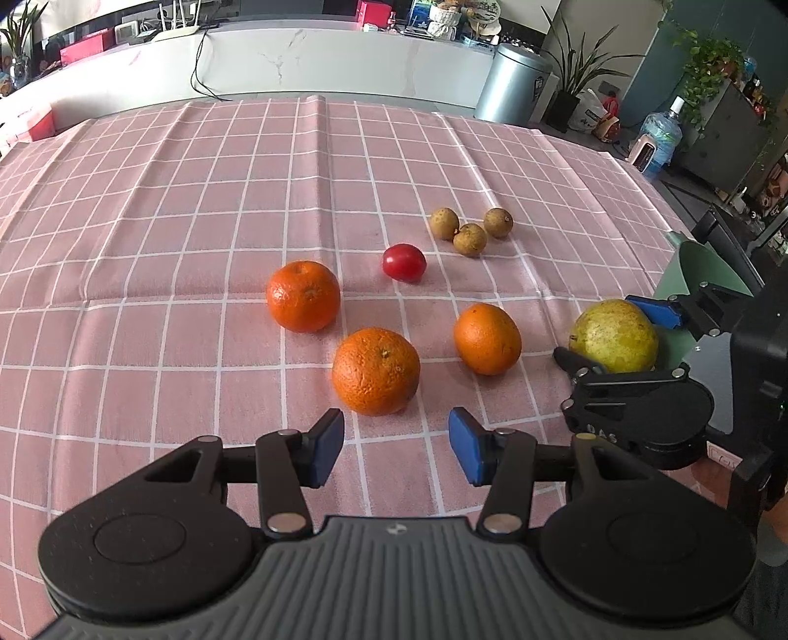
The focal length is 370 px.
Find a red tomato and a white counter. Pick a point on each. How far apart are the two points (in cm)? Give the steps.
Red tomato: at (404, 263), depth ≈ 24.8 cm
White counter: at (295, 64), depth ≈ 120.5 cm
Offset across the image ≈ 114.5 cm
Depth offset = 120.5 - 24.8 = 95.7 cm
Distance = sqrt(offset across the image^2 + depth offset^2) = sqrt(114.5^2 + 95.7^2) = 149.2 cm
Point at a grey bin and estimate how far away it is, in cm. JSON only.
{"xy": [512, 83], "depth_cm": 123.4}
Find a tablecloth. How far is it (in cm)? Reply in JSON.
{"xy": [196, 196], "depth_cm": 27.3}
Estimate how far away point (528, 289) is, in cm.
28.7
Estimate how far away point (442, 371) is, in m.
0.229
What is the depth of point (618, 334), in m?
0.204
